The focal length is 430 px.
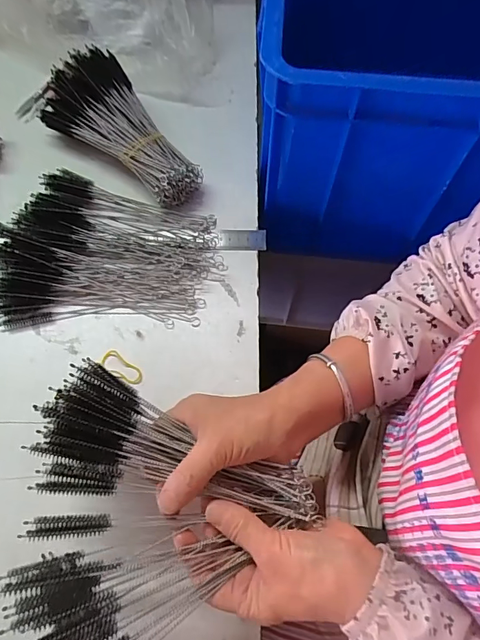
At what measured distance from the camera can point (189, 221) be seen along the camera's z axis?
0.480 metres

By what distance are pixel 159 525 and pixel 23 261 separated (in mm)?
290

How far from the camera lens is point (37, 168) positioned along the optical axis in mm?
511

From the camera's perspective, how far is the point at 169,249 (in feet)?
1.503

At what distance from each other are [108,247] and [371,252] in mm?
319

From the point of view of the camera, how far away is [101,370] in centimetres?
32.6

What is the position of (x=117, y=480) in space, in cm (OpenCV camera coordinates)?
(-8.6, 11.3, 29.5)

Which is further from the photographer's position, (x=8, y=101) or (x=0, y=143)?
(x=8, y=101)

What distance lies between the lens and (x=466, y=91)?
0.344 m

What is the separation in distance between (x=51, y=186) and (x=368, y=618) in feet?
1.597

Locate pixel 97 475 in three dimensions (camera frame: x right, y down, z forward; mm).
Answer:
(-100, 109, 293)

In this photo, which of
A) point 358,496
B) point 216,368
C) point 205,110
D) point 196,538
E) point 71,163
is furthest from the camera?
point 205,110

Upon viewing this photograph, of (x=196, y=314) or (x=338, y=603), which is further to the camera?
(x=196, y=314)

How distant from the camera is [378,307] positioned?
348mm

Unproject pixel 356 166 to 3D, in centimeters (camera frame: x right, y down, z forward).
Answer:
(11.5, -15.1, 43.0)

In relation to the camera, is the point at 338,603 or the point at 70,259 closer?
the point at 338,603

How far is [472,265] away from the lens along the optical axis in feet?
1.026

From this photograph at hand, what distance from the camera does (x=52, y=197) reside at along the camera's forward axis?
1.528ft

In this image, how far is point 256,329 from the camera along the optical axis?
1.419ft

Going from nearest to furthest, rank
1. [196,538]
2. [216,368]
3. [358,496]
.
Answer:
[196,538]
[358,496]
[216,368]

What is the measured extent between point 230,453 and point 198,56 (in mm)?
539

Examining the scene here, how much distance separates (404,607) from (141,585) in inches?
6.37

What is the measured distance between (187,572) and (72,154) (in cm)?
47.5
